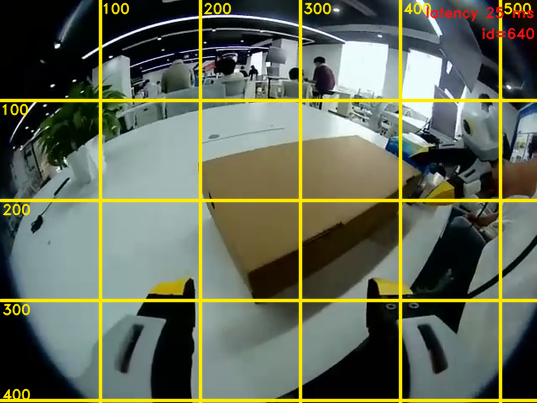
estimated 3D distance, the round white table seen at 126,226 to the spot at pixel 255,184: 0.260 m.
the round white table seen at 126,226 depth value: 0.227 m.
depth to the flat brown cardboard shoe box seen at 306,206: 0.146 m.
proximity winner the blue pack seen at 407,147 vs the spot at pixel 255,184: The spot at pixel 255,184.
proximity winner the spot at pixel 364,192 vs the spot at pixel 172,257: The spot at pixel 364,192.
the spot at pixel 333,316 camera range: 0.158 m.
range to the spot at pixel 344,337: 0.138 m.
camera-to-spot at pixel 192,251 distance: 0.212 m.
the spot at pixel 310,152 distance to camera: 0.226 m.
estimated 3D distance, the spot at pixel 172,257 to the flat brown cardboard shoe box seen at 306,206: 0.187 m.
